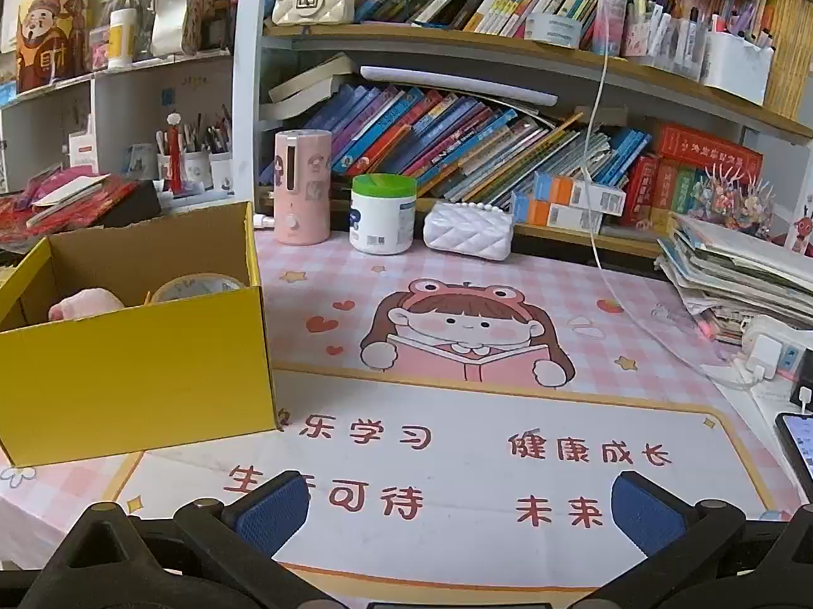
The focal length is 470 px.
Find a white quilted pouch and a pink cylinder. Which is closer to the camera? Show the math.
White quilted pouch: pixel (479, 230), depth ≈ 64.9 cm
Pink cylinder: pixel (301, 151), depth ≈ 58.2 cm
Comparison: 58.2 < 64.9
Answer: pink cylinder
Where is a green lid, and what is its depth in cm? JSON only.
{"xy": [378, 185], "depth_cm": 62.0}
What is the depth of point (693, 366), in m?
0.503
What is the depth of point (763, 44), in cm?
49.7
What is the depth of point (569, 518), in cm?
31.0
